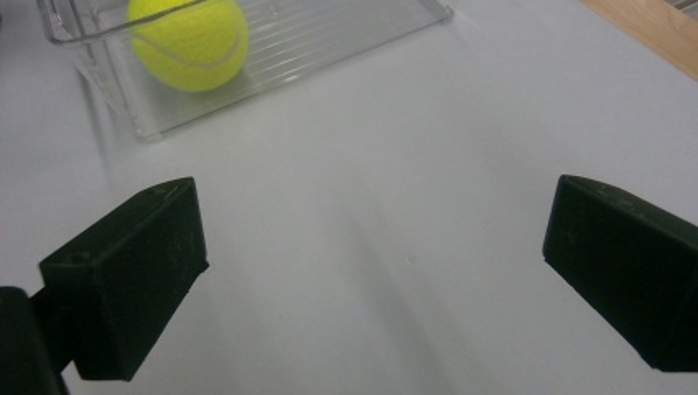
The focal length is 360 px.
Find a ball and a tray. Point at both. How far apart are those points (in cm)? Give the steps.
Ball: at (188, 43), depth ≈ 19.3 cm
Tray: at (330, 32), depth ≈ 27.9 cm
Offset across the image ≈ 8.6 cm
Depth offset = 27.9 - 19.3 = 8.6 cm
Straight-line distance = √(offset across the image² + depth offset²) = √(8.6² + 8.6²) = 12.2 cm
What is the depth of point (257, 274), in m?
0.190
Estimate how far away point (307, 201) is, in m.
0.210
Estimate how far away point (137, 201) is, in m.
0.077
